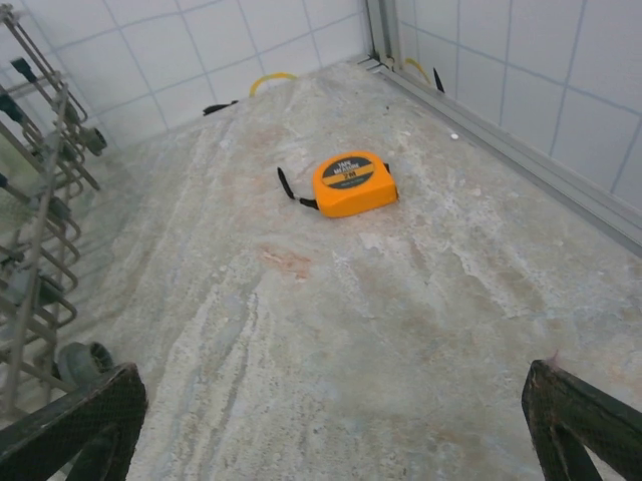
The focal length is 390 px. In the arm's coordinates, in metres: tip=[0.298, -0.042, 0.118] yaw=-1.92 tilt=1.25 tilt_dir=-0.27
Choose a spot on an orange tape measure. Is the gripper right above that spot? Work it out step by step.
Orange tape measure: pixel (351, 182)
Going straight down, the gripper lands: below the image
Offset right in the image ~ -0.006 m
Offset up in the image ~ 0.198 m
Image right, in the arm's axes = (cos(yaw), sin(yaw)) = (cos(-1.92), sin(-1.92)) = (-0.342, -0.940)
Image up, in the arm's axes = (-sin(yaw), cos(yaw)) = (0.940, -0.342)
Move = offset right * image right + offset up * image up = -0.006 * (-0.342, -0.940) + 0.198 * (0.940, -0.342) = (0.188, -0.062) m
Target = tip + move = (0.298, -0.042) + (0.188, -0.062) = (0.486, -0.104) m
Distance to move = sqrt(0.188**2 + (-0.062)**2) = 0.198 m
Lined up (within 0.02 m)? 0.198 >= 0.02, so no
